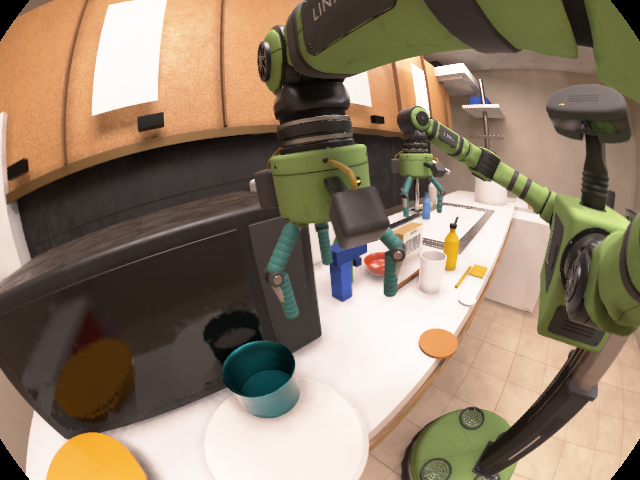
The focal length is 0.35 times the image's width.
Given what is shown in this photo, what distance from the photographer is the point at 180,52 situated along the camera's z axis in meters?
0.58

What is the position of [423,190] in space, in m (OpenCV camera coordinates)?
(1.043, -0.499, 2.090)

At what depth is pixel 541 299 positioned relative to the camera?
0.30 metres

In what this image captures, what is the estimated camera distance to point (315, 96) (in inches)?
5.58

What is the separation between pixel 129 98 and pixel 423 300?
119.7 cm

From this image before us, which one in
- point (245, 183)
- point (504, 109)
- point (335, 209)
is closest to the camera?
point (335, 209)

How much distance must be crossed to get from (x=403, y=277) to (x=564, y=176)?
3.13 meters

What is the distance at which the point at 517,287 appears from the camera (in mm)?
1498

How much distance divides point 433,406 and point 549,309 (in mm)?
1182

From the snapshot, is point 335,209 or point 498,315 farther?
point 498,315

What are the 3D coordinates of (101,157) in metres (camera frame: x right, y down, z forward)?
(-0.778, -0.294, 0.501)

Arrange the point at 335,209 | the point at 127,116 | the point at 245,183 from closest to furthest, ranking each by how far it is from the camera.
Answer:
the point at 335,209 < the point at 127,116 < the point at 245,183

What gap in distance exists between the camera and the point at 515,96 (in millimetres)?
1791

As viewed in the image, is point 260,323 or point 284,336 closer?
point 260,323

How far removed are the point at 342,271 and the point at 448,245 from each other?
0.42 m

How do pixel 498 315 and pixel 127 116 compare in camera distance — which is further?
pixel 498 315

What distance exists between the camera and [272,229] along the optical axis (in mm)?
391

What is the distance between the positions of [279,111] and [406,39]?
118mm

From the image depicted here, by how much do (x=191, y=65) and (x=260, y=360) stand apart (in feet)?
3.52

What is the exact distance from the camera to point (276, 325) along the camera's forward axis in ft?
1.44

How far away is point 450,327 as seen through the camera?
0.50m

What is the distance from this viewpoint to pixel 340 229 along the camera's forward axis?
0.345 ft

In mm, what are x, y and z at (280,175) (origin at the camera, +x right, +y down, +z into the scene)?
(-30, -49, 165)
